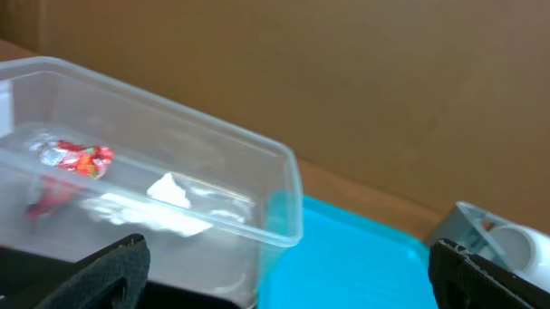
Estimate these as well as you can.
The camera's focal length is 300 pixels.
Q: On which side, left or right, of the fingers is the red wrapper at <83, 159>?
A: left
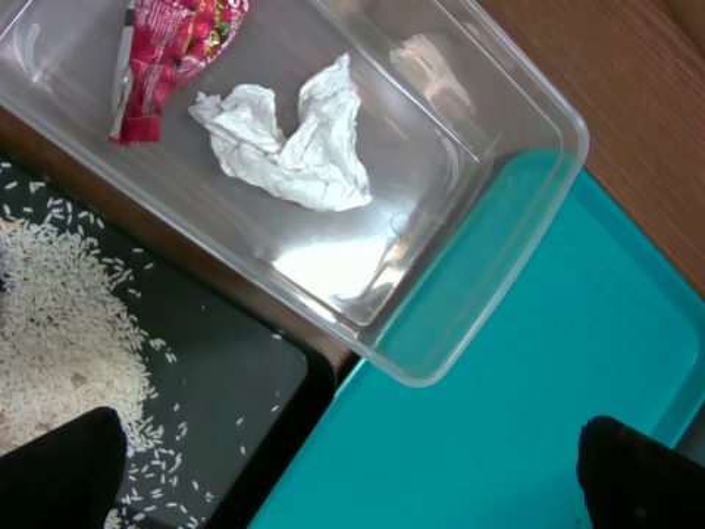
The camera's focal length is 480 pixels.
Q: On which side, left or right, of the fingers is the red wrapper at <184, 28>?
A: left
